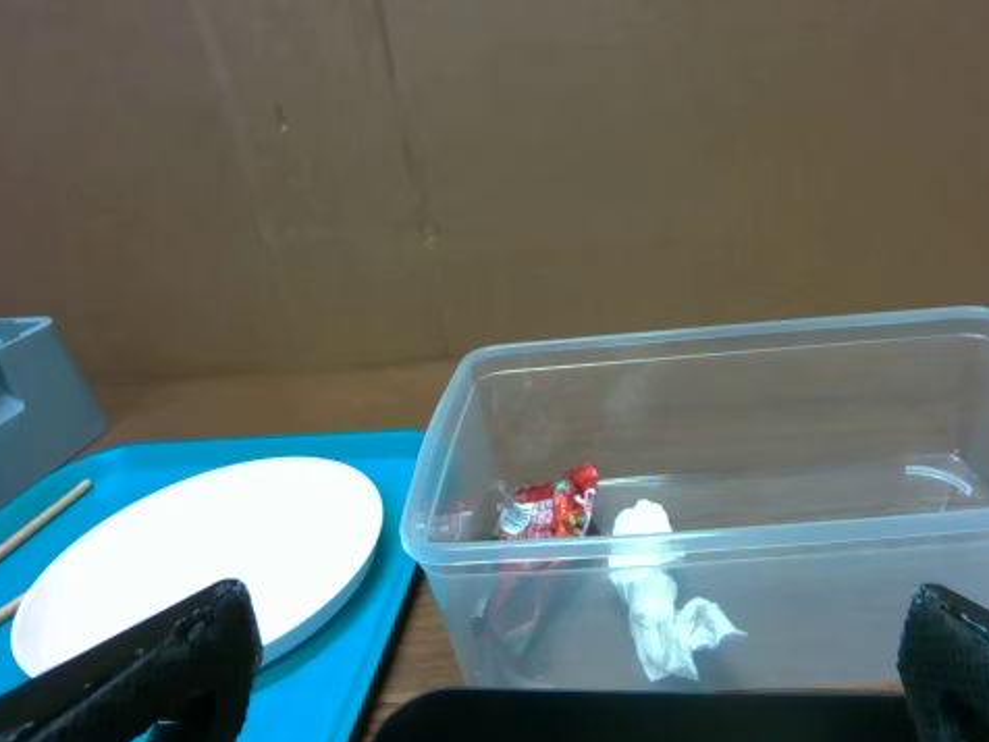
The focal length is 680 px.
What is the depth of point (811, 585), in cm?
26.0
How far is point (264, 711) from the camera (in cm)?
30.5
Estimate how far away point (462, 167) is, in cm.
57.1
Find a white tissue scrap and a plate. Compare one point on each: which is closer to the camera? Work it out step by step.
White tissue scrap: at (672, 632), depth ≈ 28.0 cm
Plate: at (271, 522), depth ≈ 42.4 cm
Compare the depths: 28.0 < 42.4
Closer: white tissue scrap
